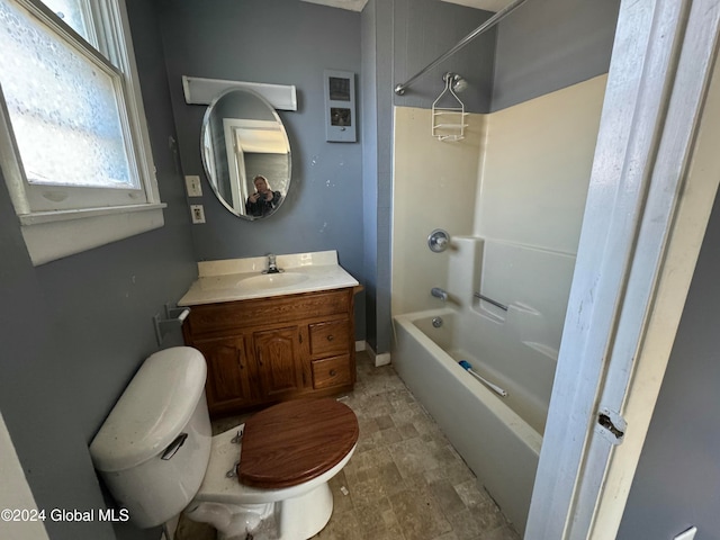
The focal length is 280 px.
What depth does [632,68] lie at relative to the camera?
1.22ft

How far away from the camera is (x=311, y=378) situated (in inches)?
65.9

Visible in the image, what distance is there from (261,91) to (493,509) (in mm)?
2390

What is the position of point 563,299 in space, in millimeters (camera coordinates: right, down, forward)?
(1109, 163, 1511)

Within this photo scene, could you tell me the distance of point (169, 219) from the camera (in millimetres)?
1348

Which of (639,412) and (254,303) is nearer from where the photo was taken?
(639,412)

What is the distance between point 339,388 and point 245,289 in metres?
0.85

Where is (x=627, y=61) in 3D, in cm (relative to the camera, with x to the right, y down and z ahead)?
(37, -29, 38)

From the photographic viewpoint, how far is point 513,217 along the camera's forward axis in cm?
179

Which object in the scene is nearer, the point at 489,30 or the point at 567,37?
the point at 567,37

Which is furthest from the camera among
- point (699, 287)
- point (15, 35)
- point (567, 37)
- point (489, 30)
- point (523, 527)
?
point (489, 30)

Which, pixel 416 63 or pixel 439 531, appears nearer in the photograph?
pixel 439 531

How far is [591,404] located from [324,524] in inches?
44.6

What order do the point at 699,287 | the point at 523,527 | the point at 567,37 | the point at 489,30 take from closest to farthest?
the point at 699,287 → the point at 523,527 → the point at 567,37 → the point at 489,30

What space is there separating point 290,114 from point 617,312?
1.86m

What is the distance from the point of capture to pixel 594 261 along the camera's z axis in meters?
0.44

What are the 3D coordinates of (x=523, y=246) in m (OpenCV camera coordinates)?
(1.02, -0.14, 1.73)

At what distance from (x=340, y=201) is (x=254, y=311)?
942 millimetres

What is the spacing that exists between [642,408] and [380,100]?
5.79 feet

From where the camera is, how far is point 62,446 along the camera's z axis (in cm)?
47

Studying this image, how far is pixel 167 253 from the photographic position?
4.14ft

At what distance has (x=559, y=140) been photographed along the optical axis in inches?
58.6

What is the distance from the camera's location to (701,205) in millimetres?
357
